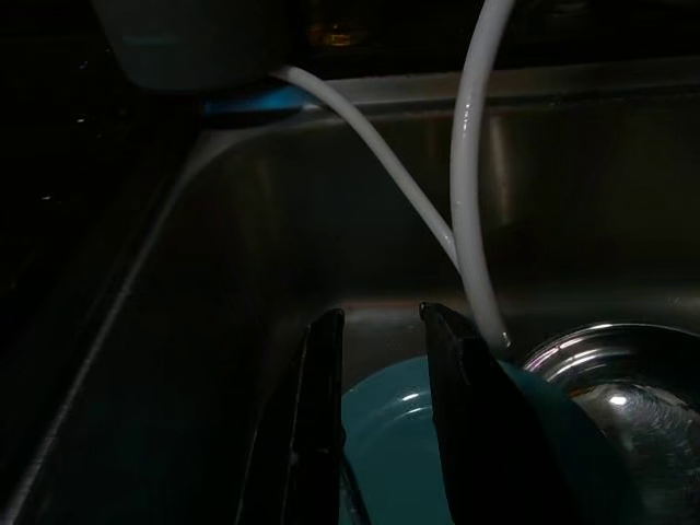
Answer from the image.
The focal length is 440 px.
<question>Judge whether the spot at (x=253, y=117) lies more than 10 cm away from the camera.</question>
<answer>Yes</answer>
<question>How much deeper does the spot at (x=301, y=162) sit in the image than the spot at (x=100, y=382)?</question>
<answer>11.5 cm</answer>
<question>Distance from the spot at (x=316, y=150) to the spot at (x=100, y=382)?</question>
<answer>18.0 cm</answer>
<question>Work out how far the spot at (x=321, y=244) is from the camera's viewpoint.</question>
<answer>31.7 cm</answer>
